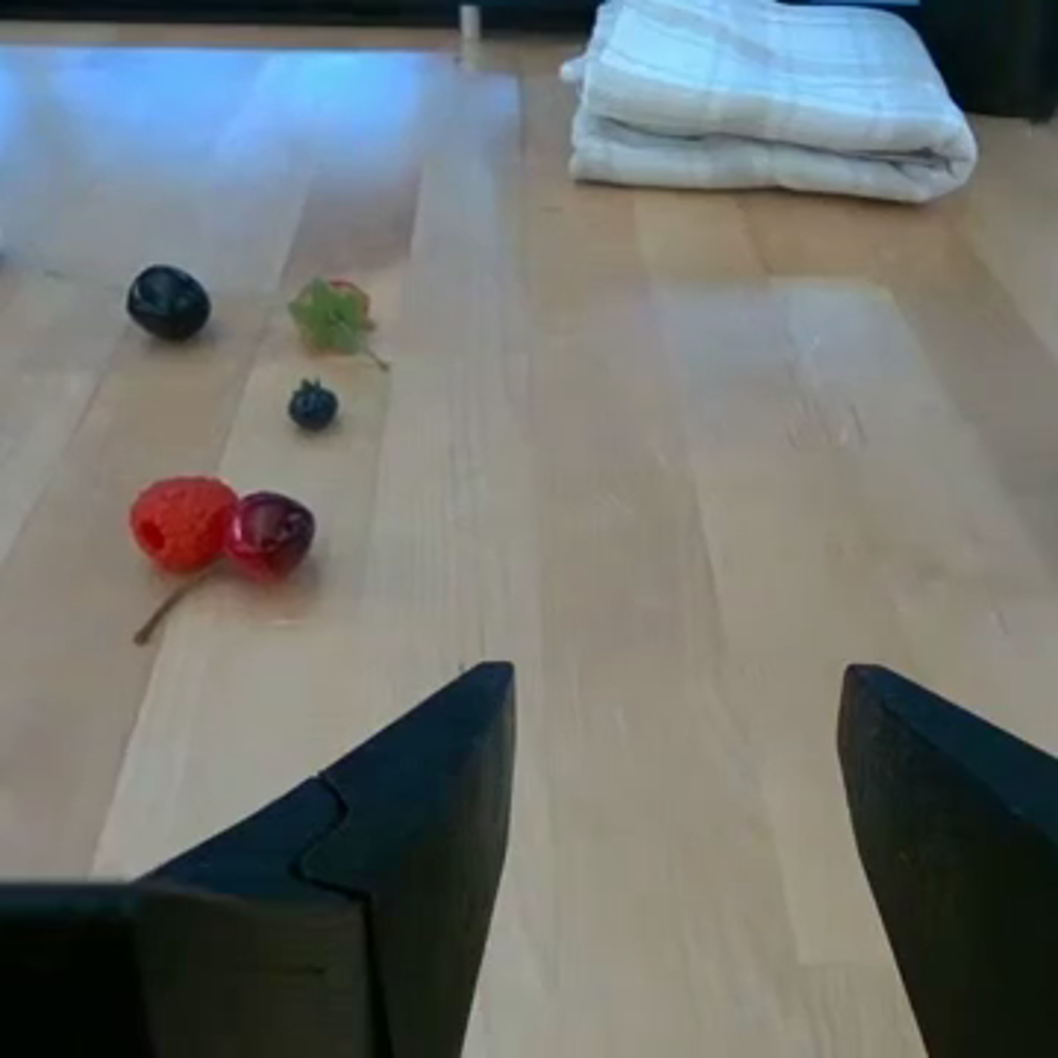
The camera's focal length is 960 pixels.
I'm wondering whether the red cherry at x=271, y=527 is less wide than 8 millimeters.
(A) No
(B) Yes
(A) No

